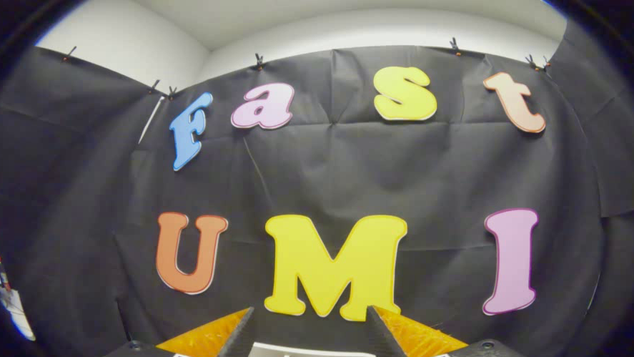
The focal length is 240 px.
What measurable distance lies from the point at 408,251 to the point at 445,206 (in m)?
0.156

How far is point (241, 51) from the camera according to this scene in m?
1.622

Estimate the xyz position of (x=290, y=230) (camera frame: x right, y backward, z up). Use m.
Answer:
(-0.068, -0.565, -0.148)

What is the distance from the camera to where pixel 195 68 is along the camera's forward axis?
1608 mm

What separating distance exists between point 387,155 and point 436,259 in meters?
0.320

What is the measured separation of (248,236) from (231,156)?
30.5 centimetres

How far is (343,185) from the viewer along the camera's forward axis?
575mm

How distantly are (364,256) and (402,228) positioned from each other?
118mm

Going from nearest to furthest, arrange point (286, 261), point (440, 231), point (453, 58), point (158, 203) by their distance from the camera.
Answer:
1. point (440, 231)
2. point (286, 261)
3. point (453, 58)
4. point (158, 203)

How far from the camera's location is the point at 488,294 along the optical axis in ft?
1.179

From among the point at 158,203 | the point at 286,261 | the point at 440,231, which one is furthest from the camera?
the point at 158,203

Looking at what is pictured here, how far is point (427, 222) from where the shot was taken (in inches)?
19.23

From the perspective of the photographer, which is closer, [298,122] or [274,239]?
[274,239]

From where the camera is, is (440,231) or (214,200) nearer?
(440,231)

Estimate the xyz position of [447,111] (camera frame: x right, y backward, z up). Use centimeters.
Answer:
(38.0, -57.0, 24.0)

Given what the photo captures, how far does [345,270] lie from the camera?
1.631 ft

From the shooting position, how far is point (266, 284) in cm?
53.4

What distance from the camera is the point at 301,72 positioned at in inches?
30.98

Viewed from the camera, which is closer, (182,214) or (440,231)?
(440,231)

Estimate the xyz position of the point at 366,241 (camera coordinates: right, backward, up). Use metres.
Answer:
(0.117, -0.509, -0.166)

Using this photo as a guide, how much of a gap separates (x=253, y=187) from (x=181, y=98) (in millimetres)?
817

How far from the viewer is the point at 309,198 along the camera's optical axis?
58.1 cm

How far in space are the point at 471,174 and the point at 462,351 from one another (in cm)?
56.6
